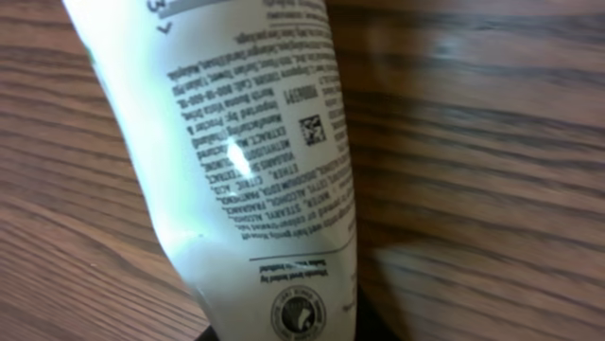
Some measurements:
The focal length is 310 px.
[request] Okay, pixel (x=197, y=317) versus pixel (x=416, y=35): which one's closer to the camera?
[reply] Pixel (x=416, y=35).
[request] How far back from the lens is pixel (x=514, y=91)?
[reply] Approx. 0.076 m.
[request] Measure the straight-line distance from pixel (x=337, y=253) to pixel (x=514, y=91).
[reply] Approx. 0.060 m.
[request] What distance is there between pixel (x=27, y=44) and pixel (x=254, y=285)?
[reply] Approx. 0.115 m.
